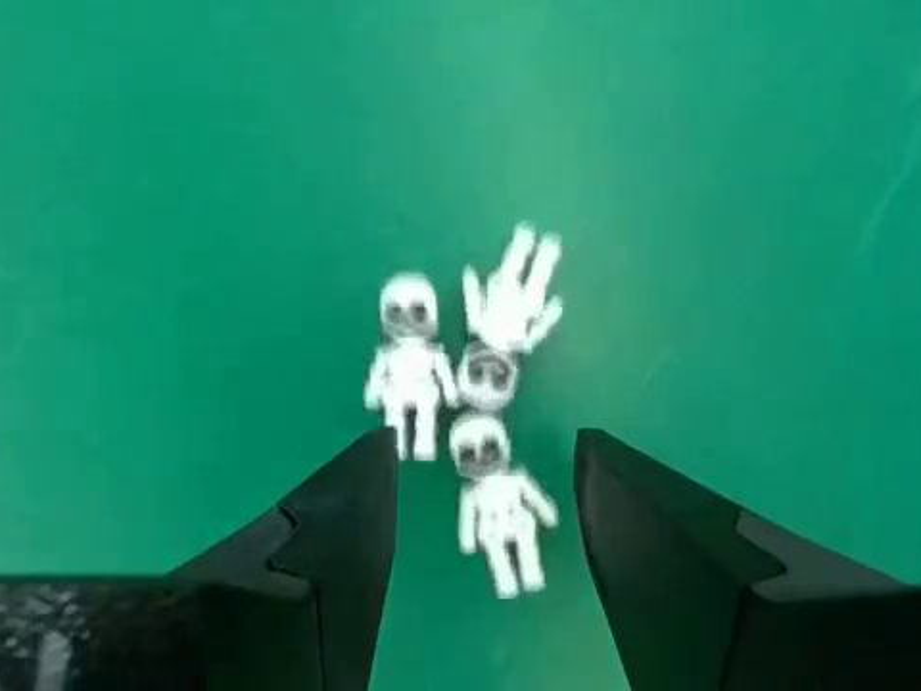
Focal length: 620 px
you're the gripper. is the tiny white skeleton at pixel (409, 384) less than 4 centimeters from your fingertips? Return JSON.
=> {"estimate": true}
